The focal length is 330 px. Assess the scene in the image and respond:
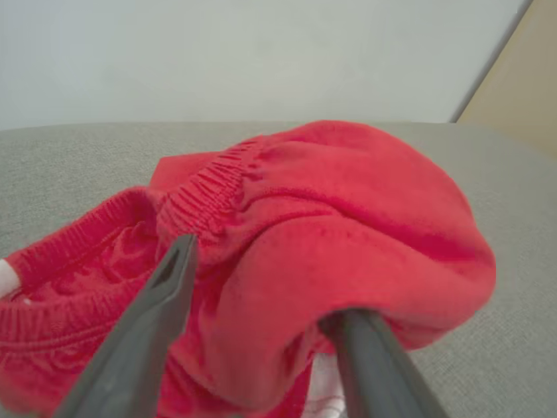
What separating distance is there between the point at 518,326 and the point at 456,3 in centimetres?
58.3

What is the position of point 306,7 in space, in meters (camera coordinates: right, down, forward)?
(0.037, -0.269, 0.454)

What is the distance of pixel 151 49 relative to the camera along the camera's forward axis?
38.7 centimetres

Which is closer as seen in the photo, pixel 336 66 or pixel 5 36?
pixel 5 36

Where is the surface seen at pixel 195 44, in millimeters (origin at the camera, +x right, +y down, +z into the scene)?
(-103, -204, 411)

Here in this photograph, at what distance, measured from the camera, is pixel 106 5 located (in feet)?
1.106

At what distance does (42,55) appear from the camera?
1.088 feet

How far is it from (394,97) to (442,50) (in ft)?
0.388

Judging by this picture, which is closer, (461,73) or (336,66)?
(336,66)

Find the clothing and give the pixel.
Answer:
(315,223)

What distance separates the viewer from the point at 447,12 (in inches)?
23.01

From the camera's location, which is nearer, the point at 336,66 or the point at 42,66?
the point at 42,66

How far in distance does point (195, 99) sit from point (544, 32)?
2.332ft

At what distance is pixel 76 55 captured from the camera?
0.350m

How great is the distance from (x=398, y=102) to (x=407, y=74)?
0.052 meters

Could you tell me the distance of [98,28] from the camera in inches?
13.60

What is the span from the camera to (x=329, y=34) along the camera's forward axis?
499mm

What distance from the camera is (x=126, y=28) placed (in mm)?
360
